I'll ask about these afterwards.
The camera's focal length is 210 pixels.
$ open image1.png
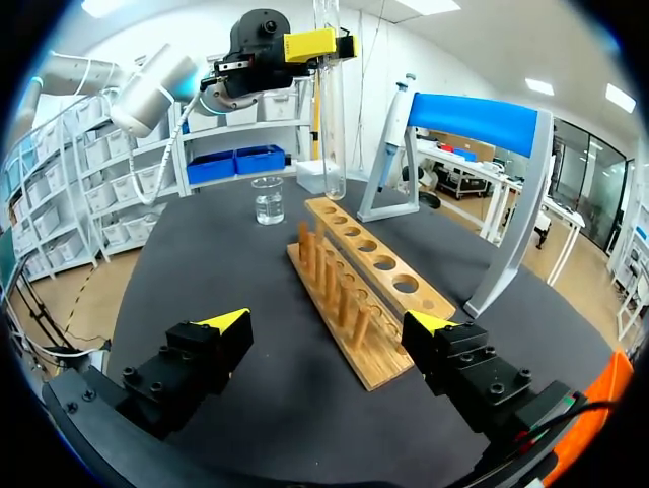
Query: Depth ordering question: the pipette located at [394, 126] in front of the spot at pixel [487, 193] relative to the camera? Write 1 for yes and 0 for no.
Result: 1
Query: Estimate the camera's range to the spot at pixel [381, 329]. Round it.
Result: Approximately 20 centimetres.
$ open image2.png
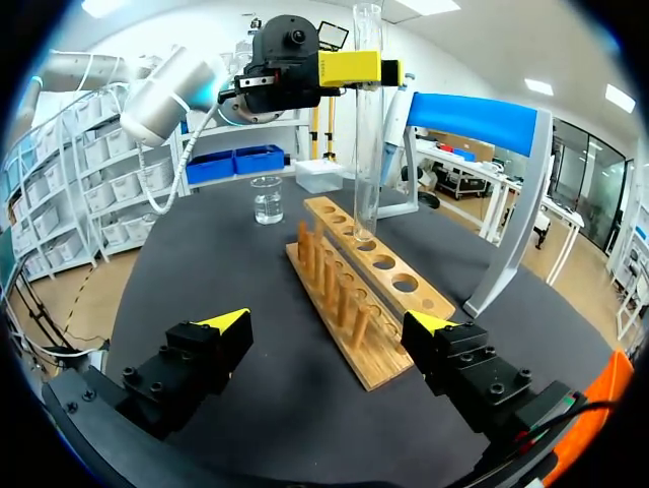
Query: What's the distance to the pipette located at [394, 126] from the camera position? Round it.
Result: Approximately 31 centimetres.
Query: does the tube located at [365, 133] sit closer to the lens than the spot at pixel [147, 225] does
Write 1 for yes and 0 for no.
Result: 1
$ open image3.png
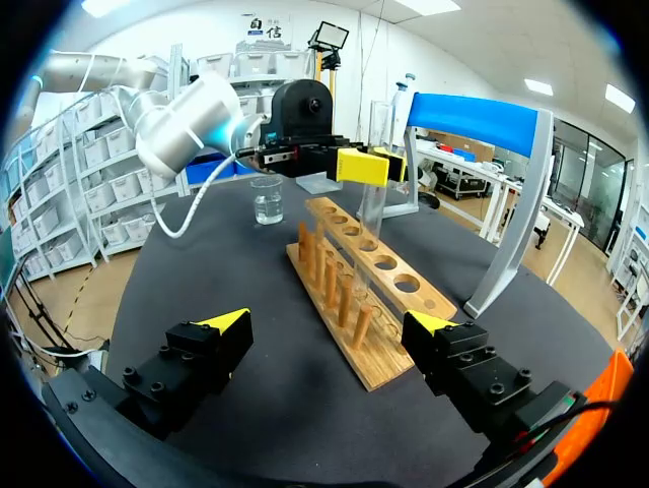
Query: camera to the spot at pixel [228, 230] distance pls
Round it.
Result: Approximately 40 centimetres.
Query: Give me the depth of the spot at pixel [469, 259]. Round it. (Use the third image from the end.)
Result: Approximately 32 centimetres.
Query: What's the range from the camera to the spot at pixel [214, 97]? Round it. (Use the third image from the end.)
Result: Approximately 22 centimetres.
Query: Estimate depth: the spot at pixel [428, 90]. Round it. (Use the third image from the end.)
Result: Approximately 252 centimetres.
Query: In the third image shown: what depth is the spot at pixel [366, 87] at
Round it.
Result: Approximately 218 centimetres.
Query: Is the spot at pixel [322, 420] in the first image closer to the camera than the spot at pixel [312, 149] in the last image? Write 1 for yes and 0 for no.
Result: 1
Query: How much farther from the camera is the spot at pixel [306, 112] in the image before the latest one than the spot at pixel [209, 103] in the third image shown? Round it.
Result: 166 centimetres.
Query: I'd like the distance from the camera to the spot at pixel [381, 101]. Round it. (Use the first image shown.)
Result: Approximately 235 centimetres.
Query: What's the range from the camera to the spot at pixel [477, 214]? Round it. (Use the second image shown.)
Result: Approximately 244 centimetres.
